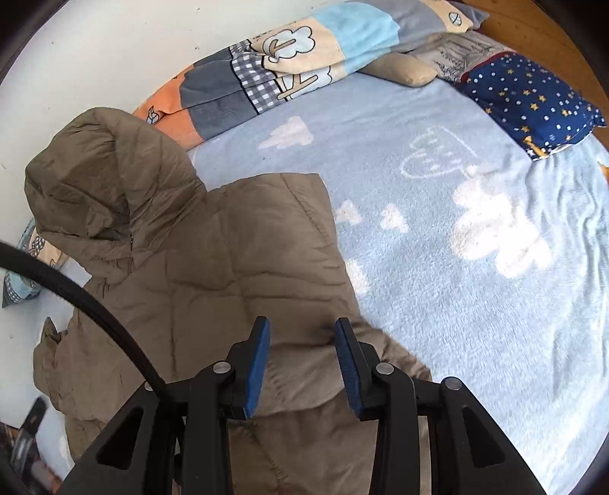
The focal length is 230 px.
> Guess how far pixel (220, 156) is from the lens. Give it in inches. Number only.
13.9
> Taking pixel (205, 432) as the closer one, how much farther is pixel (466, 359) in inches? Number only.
2.8
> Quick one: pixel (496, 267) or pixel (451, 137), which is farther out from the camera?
pixel (451, 137)
